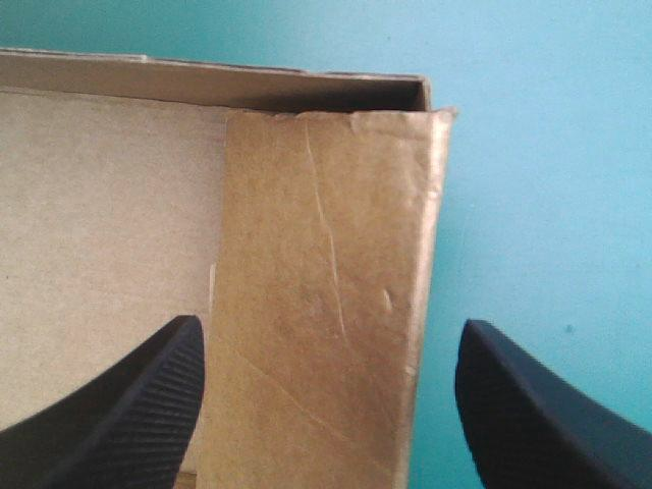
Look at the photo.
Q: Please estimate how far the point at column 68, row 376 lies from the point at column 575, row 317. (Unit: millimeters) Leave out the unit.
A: 236
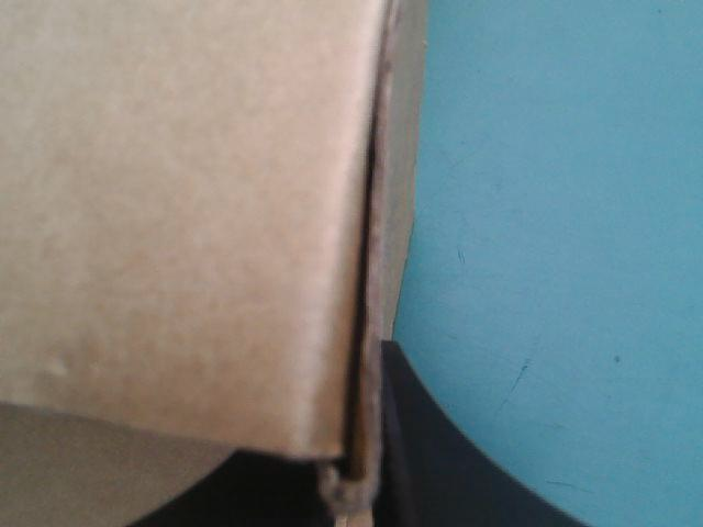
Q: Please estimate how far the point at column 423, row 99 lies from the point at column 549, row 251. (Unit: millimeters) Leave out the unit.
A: 95
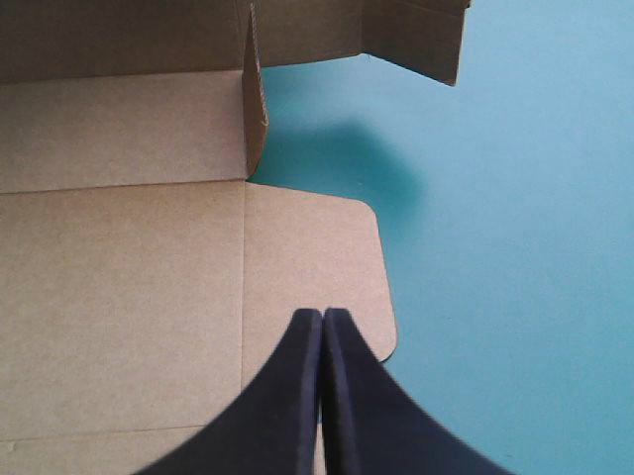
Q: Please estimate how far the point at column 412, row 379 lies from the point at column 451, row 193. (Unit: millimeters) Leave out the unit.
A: 153
